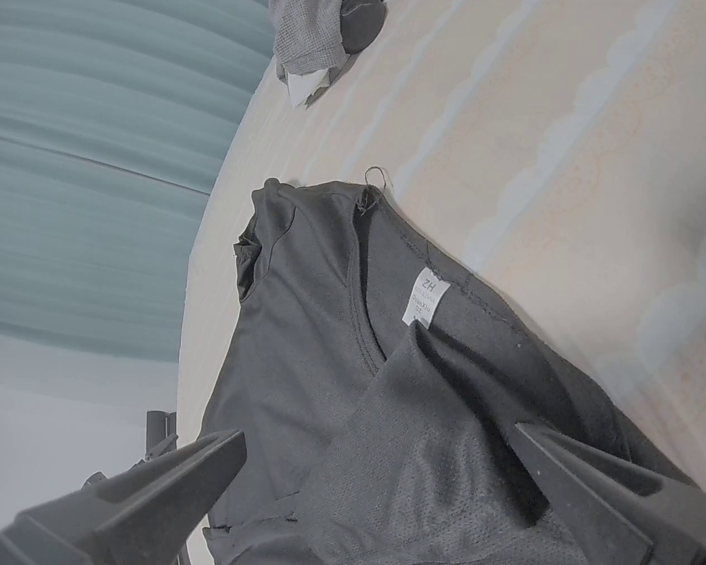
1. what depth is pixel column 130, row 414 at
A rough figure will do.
184 centimeters.
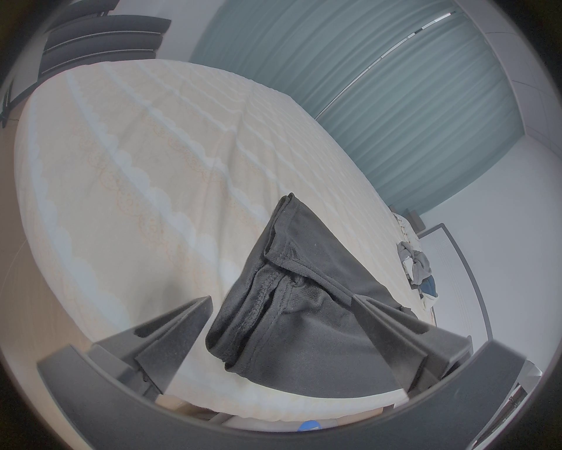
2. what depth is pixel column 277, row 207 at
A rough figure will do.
19 centimeters.
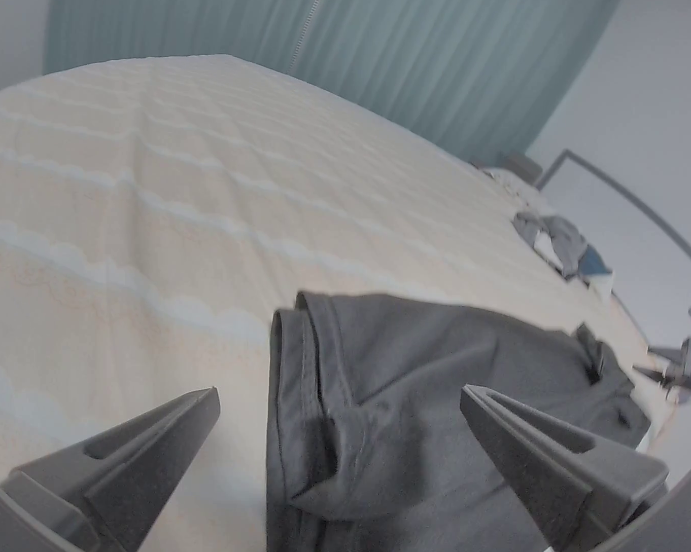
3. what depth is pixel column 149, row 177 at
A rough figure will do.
17 centimeters.
